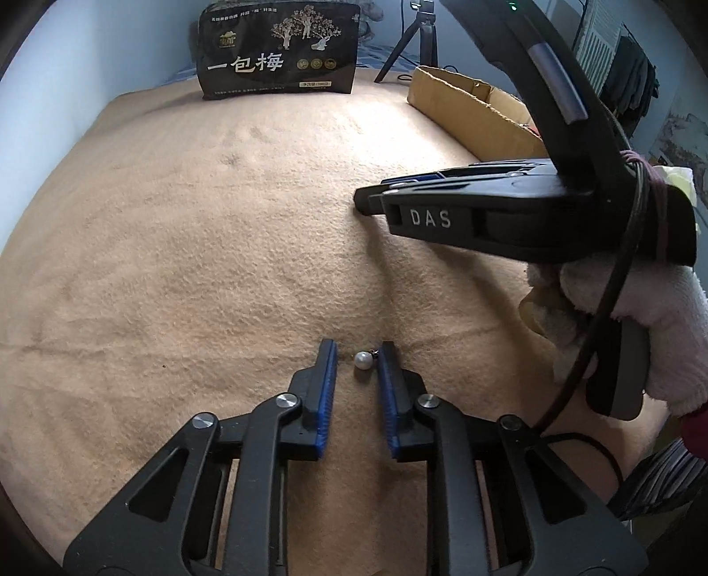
- Is the spot at <402, 498> more remote from the camera than the spot at <468, 62>?
- No.
- What distance separates the spot at <442, 450> from the spot at <402, 498>? Tell me briefly.
- Roughly 5.6 cm.
- Say whether the spot at <442, 450> is located less than 10 cm from the camera that shot this.
- Yes.
- For this photo, is the spot at <431, 316> or the spot at <279, 215> closer to the camera? Tell me briefly.
- Going with the spot at <431, 316>.
- Determine whether the spot at <488, 247> is located at a distance greater than 20 cm from the camera.
- No.
